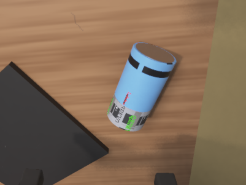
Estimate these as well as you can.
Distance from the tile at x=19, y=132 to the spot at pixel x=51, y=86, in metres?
Taking depth into account, the spot at pixel x=51, y=86 and the tile at x=19, y=132 are 0.048 m apart.
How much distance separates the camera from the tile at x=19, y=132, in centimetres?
The z-distance from the camera to the tile at x=19, y=132 is 17.7 cm.
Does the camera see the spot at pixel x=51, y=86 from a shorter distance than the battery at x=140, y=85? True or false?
False
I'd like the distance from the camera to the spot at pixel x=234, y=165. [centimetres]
From where the picture was taken, the spot at pixel x=234, y=165 is about 21.3 cm away.
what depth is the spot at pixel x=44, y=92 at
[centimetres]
Along the camera's viewing axis, the spot at pixel x=44, y=92 is 16.3 cm out.
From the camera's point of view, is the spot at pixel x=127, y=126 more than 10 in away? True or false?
False
